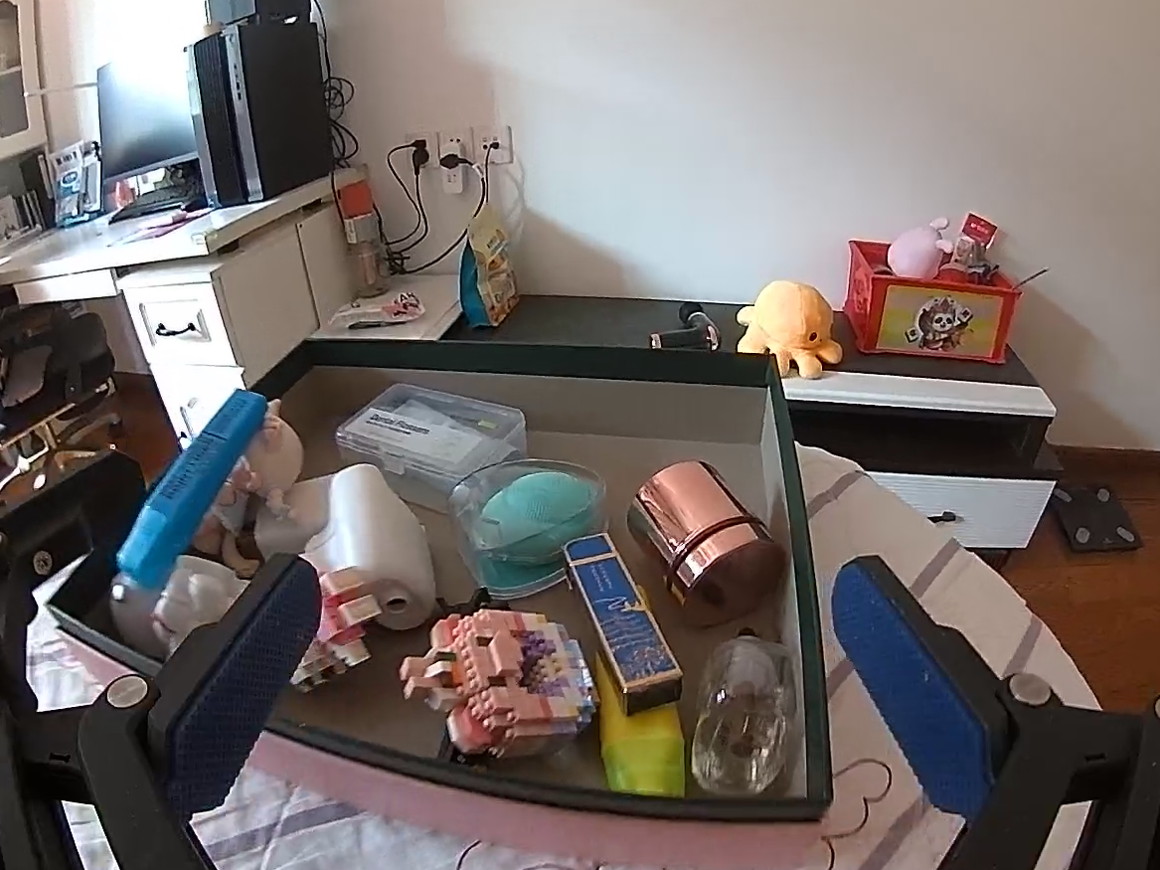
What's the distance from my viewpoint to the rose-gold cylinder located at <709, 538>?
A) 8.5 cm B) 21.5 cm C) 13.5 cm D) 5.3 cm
B
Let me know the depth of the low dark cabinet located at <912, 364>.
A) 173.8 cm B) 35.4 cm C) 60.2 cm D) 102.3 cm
D
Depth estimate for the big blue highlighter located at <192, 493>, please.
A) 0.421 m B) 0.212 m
B
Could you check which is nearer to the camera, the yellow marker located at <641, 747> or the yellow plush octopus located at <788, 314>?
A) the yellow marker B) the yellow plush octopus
A
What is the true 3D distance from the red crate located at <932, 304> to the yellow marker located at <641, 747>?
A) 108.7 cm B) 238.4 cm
A
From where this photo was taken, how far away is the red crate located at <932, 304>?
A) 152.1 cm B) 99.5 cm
B
